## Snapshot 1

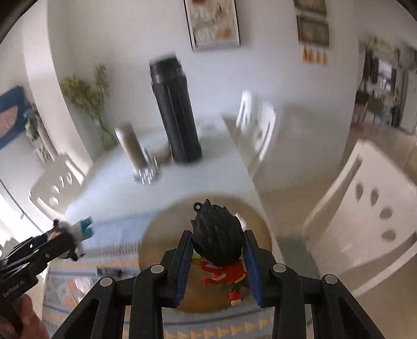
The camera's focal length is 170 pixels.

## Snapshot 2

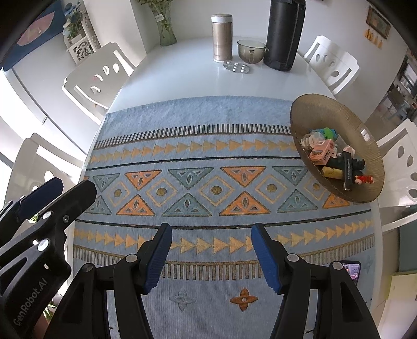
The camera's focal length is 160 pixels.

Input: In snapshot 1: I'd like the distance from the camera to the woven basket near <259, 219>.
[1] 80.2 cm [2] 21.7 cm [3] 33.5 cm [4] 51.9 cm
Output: 3
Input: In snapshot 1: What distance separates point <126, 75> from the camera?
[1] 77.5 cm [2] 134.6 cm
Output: 1
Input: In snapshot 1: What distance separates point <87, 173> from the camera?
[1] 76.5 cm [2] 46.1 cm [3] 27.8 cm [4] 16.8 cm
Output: 1
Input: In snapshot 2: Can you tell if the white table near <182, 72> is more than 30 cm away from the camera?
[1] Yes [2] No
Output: 1
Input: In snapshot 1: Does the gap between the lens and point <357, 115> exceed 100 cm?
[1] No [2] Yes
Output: 2
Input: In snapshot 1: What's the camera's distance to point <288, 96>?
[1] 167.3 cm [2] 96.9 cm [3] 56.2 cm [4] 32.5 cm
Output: 2
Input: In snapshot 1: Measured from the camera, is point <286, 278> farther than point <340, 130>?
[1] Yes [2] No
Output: 2
